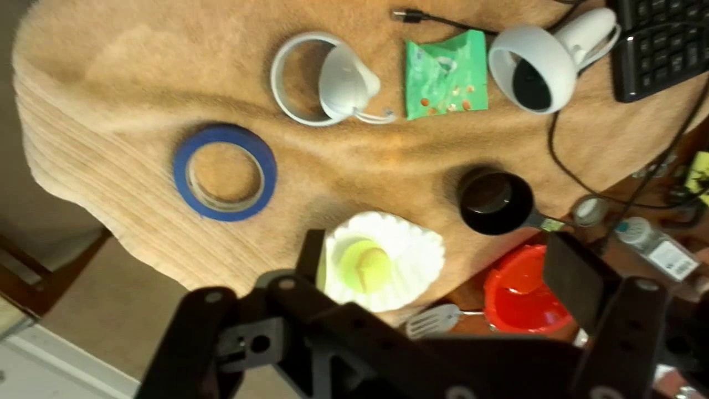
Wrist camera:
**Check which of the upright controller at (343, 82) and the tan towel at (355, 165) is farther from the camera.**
It would be the tan towel.

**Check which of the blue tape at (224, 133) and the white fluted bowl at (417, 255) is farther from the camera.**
It would be the white fluted bowl.

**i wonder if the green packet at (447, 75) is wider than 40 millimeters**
yes

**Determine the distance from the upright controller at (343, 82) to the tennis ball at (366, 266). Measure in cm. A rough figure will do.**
About 23 centimeters, straight-line.

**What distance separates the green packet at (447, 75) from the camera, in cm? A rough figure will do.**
It's about 42 centimeters away.

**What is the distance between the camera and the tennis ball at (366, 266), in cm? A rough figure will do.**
Looks like 48 centimeters.

